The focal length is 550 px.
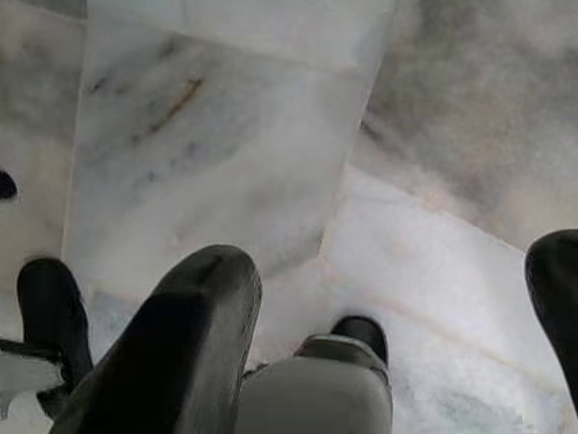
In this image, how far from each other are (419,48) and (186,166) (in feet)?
0.964

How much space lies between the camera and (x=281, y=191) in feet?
2.041

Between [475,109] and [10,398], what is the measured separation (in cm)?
53.0

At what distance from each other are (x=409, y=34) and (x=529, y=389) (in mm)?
411

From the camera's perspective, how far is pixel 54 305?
1.766 feet

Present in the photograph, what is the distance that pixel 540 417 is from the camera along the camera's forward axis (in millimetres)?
569

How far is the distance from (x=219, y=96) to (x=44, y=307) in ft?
0.962

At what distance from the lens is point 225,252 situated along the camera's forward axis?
96mm

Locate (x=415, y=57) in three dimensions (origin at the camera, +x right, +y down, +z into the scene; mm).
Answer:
(141, -177, 614)

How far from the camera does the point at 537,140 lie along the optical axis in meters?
0.591

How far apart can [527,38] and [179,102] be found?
394 millimetres

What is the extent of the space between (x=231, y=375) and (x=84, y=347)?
493mm

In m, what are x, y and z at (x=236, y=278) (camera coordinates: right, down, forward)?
(-0.008, 0.010, 0.087)

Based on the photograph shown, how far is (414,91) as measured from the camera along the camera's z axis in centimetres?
61.1

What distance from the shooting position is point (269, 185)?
24.59 inches

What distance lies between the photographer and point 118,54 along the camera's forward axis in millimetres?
655

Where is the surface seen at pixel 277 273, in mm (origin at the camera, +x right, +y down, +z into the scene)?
(-13, 64, 616)

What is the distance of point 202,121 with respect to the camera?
0.639 metres
